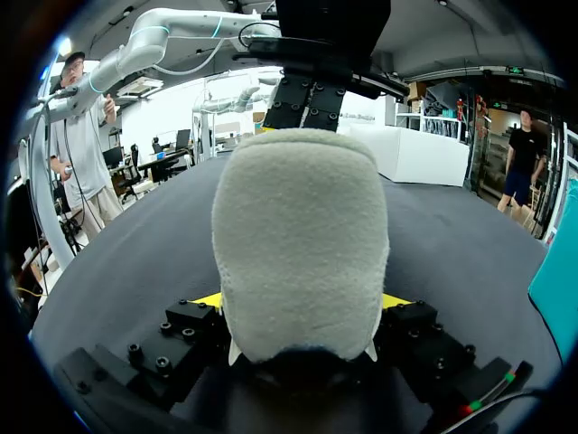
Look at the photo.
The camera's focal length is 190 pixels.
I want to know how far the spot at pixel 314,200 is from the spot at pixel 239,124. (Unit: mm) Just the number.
4702
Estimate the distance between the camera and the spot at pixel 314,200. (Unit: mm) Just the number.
54
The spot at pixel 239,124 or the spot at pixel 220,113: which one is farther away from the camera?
spot at pixel 239,124
